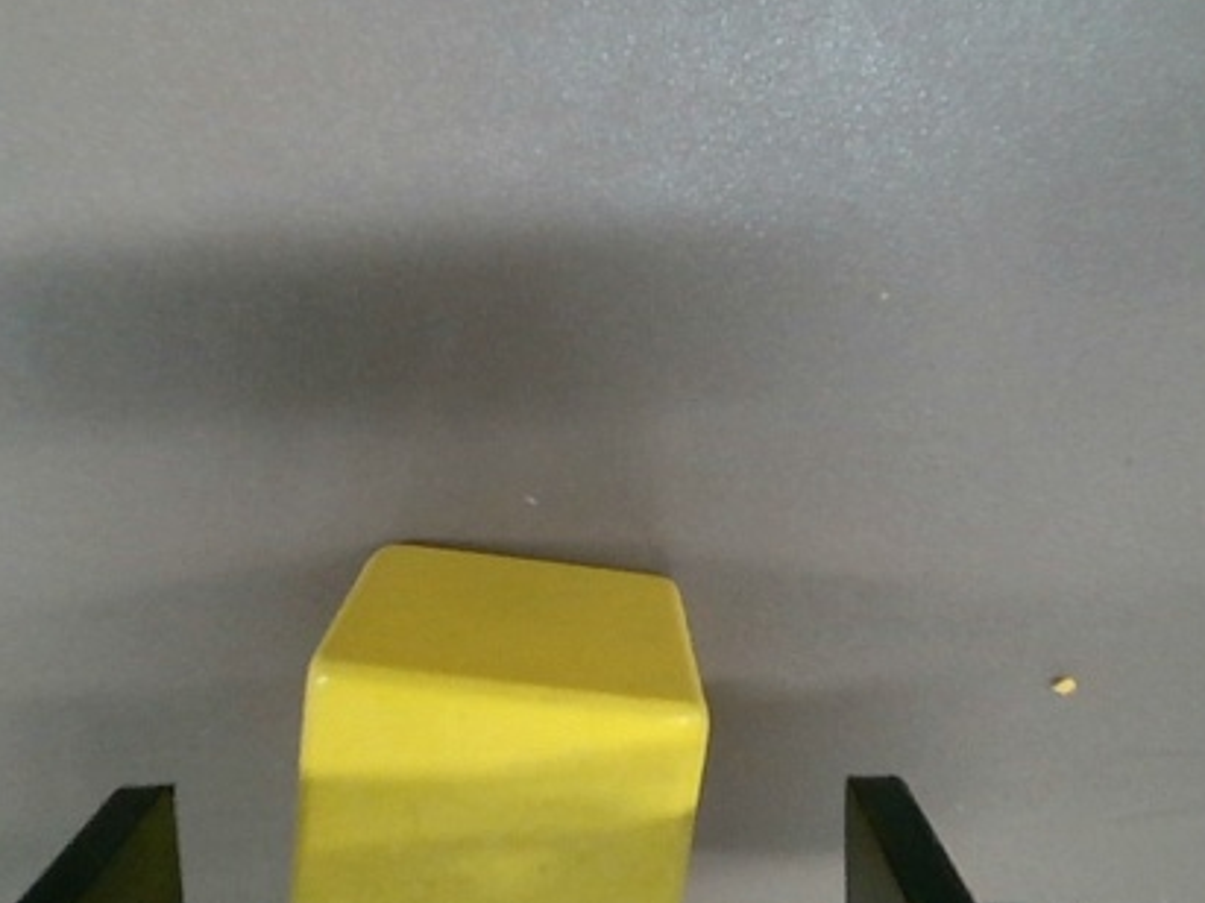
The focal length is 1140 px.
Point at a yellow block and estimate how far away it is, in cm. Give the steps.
Location: (505, 728)
Opposite edges: (302, 776), (690, 821)
Span in the image = sqrt((690 - 302)**2 + (821 - 776)**2) = 391 px
Real span ~ 4.7 cm
Depth = focal length * real span / span in the image = 1140 * 4.7 / 391 = 13.7 cm
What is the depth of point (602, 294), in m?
0.171
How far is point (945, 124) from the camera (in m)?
0.166
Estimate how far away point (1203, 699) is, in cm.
18.1
